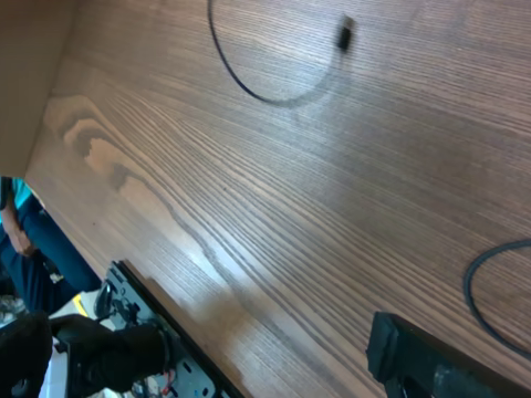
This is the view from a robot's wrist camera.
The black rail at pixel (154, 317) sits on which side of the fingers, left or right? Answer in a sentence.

In this image, the black rail at pixel (154, 317) sits on the gripper's left.

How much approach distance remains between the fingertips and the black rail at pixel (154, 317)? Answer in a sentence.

Along the tool axis, the black rail at pixel (154, 317) sits beyond the tool tip by 282 millimetres.

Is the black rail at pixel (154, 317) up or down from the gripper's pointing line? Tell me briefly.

Move down.

